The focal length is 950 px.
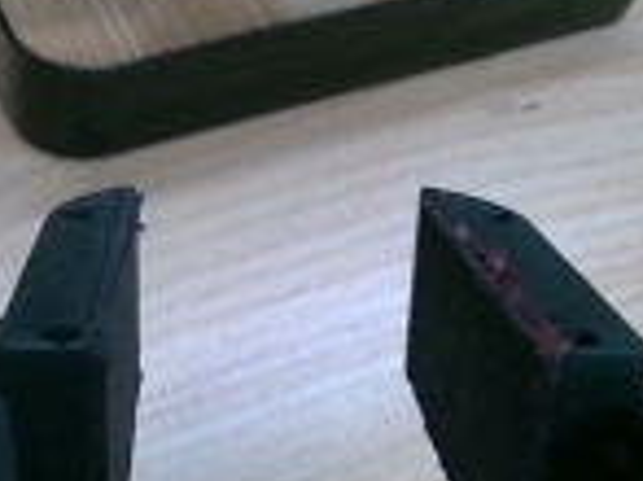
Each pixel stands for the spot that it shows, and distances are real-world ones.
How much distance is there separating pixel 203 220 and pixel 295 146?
34 millimetres

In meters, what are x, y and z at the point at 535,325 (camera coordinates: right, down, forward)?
(0.017, 0.007, 0.081)

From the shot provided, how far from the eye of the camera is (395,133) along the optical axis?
0.813ft

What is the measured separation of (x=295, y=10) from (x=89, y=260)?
0.178m

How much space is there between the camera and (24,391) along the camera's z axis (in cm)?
7.4

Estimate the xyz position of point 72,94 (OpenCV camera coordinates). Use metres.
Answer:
(-0.054, -0.032, 0.198)

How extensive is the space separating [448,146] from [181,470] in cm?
11.4

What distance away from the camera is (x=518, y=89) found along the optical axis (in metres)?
0.270

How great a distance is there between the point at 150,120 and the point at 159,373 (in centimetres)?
6.1

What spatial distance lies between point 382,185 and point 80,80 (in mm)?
80

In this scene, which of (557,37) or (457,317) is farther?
(557,37)

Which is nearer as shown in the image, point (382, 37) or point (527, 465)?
point (527, 465)

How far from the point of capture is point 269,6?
251 mm

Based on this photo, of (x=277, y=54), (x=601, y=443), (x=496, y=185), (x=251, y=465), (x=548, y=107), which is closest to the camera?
(x=601, y=443)

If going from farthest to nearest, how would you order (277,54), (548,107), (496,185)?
1. (548,107)
2. (496,185)
3. (277,54)

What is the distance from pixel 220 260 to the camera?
210 mm

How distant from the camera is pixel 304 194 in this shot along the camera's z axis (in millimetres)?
228

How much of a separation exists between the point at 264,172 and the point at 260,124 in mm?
16

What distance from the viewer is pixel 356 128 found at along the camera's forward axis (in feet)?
0.806

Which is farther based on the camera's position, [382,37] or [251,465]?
[382,37]

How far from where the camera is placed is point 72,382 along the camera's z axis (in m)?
0.074

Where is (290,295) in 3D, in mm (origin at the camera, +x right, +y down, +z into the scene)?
(-7, 12, 210)

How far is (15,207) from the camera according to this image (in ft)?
0.669
